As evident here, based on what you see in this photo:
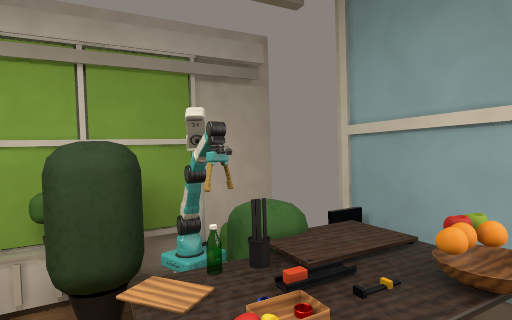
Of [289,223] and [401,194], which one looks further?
[401,194]

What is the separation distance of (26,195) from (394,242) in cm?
316.7

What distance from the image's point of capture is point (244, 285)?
4.052 ft

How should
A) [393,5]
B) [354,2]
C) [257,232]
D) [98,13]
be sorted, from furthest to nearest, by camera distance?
[98,13] > [354,2] > [393,5] > [257,232]

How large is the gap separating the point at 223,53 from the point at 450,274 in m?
3.283

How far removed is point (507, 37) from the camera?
1.618m

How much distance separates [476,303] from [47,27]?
374.2 cm

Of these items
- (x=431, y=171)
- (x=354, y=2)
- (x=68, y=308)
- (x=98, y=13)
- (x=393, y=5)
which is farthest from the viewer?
(x=98, y=13)

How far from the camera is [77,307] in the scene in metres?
2.320

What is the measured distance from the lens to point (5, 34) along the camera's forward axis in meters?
2.745

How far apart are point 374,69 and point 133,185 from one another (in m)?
2.121

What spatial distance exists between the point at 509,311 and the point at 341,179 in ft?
4.791

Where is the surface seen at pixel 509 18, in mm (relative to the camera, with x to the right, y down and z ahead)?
(1352, -754, 1607)

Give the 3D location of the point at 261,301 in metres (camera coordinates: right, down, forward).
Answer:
(0.018, 0.470, 1.001)

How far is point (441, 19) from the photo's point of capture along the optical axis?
6.302 feet

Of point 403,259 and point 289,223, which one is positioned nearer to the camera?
point 403,259

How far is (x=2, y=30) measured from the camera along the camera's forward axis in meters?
2.719

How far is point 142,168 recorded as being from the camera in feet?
10.907

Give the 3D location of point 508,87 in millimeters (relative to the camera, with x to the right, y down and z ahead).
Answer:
(1360, -390, 1623)

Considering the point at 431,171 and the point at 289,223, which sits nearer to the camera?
the point at 289,223

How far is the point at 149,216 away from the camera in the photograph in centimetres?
336.4

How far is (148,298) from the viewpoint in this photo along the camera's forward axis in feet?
3.666

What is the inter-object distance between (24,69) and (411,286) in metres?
3.509
